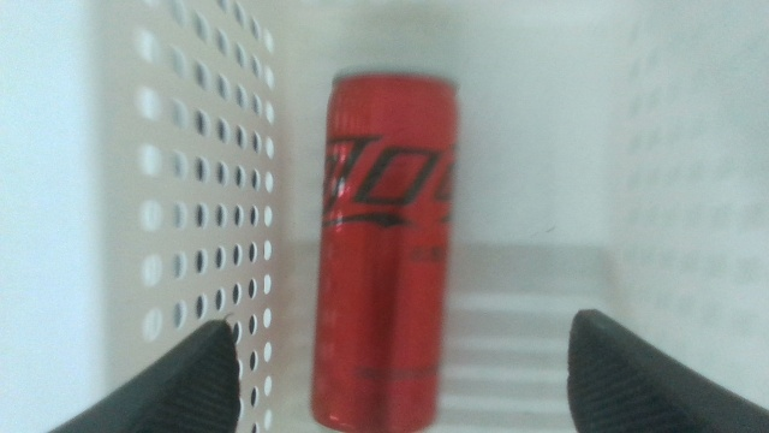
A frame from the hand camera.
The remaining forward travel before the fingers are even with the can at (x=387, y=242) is 9cm.
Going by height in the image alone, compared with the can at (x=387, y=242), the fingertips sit lower.
